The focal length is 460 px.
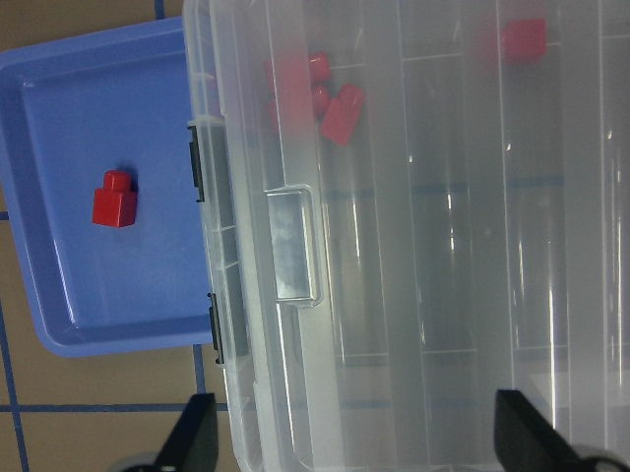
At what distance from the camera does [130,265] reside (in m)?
0.52

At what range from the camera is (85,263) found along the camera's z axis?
52.6 cm

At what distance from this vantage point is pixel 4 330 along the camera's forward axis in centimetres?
55.2

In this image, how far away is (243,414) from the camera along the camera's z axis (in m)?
0.32

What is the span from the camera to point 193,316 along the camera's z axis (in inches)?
20.59

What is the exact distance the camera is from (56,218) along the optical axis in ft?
1.70

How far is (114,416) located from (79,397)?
51mm

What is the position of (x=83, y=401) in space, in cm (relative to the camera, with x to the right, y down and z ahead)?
(-29.1, 20.3, 55.7)

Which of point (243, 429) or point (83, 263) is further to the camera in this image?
point (83, 263)

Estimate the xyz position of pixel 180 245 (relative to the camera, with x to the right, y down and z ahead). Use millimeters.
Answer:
(-158, 12, 510)

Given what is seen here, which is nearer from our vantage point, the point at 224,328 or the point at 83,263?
the point at 224,328

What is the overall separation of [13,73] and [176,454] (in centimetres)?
52.4

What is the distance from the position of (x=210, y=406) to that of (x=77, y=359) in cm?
49.9

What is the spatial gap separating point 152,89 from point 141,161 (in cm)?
7.6

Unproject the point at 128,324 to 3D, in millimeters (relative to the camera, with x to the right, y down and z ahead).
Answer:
(-225, 103, 533)

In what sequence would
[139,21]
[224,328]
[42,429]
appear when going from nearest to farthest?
[224,328] → [139,21] → [42,429]

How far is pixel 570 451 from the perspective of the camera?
105 millimetres

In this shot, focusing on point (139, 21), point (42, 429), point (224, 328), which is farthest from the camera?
point (42, 429)

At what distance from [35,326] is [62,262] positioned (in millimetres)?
77

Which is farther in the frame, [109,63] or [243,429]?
[109,63]

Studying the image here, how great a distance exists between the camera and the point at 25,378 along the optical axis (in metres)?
0.56

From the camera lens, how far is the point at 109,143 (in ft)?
1.62

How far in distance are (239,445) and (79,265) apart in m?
0.32
